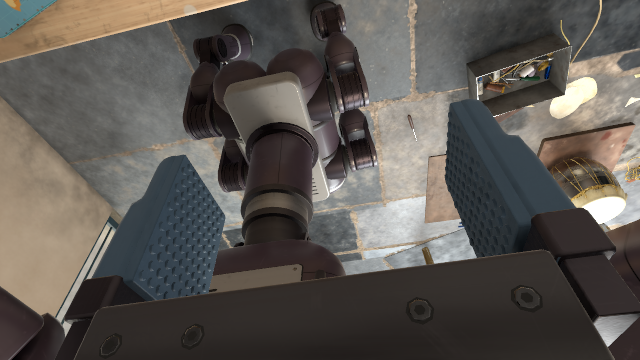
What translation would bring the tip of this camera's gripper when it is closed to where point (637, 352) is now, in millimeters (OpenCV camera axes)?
(195, 111, 75)

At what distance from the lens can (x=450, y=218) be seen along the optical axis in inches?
81.97

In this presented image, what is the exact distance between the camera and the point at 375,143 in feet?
5.451

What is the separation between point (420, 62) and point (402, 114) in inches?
9.90

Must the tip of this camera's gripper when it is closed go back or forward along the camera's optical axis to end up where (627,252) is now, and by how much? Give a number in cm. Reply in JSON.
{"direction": "forward", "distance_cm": 8.7}

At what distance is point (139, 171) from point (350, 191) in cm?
113.0

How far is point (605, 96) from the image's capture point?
4.940 feet

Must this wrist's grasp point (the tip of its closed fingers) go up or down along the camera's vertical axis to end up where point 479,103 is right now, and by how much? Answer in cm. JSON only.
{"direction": "up", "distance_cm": 2.0}

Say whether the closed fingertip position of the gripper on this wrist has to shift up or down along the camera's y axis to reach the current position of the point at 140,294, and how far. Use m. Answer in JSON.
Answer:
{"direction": "down", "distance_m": 0.036}

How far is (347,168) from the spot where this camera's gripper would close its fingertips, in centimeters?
89.9

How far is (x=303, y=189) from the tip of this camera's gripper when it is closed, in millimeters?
610

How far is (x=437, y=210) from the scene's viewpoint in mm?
2024

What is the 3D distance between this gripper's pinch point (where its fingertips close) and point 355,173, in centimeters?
168.2

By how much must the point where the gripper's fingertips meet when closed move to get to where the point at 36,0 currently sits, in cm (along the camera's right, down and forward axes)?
(-30.5, -18.8, 23.0)

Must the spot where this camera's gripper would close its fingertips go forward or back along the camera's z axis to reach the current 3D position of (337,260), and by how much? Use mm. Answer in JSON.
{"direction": "forward", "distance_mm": 363}

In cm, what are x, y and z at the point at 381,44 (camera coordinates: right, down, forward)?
(24.1, -53.1, 131.4)

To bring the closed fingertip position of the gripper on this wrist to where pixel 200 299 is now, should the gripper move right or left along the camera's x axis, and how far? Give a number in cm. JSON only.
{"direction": "left", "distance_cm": 2.6}

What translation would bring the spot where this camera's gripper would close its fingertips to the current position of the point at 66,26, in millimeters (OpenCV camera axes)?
(-303, -178, 270)

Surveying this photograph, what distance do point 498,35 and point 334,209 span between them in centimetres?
118.6

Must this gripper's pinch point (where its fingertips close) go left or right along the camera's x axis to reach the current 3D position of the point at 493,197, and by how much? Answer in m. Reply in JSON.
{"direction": "right", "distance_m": 0.044}
